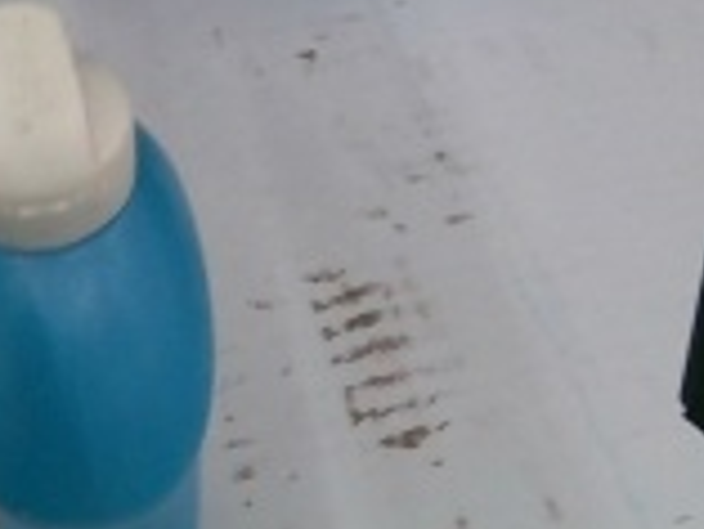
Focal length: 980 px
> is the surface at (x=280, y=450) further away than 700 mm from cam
nope
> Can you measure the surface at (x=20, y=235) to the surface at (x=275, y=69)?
Close to 293 mm.
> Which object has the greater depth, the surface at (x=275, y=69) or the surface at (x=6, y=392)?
Looks like the surface at (x=275, y=69).
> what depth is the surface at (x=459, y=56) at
Estimated at 443 mm.
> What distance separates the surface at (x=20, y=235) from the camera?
Its depth is about 141 mm.
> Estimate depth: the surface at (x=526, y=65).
Close to 444 mm.
